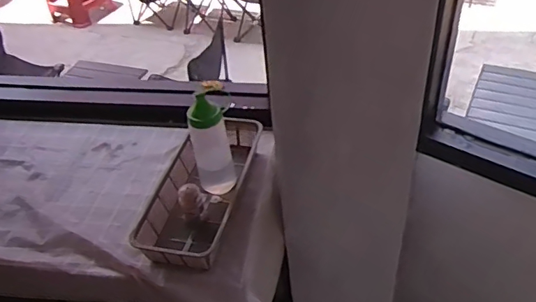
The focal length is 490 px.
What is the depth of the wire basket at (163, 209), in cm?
93.2
